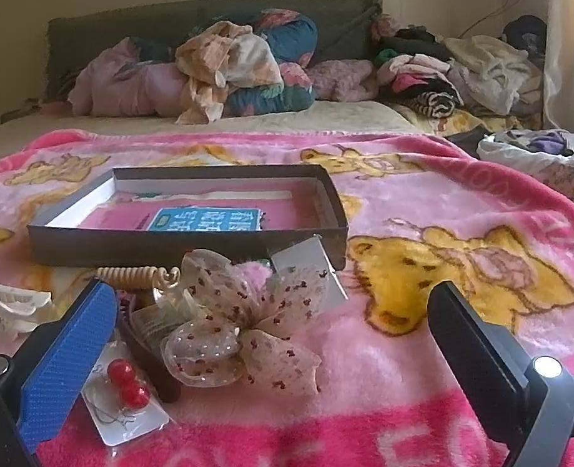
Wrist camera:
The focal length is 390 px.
Question: What's the depth of pixel <66, 84> in this frame?
Answer: From where the picture was taken, pixel <66, 84> is about 2.01 m away.

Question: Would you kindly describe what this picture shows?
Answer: A gripper is facing a bed covered with a pink patterned blanket, on which lie a shallow open box, a sheer bow and other small accessories, with piles of fabric and clothing in the background.

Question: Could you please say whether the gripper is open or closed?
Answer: It is open.

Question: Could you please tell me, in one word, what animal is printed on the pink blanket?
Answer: Bear

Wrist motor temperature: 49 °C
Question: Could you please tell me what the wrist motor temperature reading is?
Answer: The wrist motor temperature is 49 °C.

Question: Report the depth value at the grey upholstered headboard @ <152, 30>.
Answer: The grey upholstered headboard @ <152, 30> sits 1.96 m from the camera.

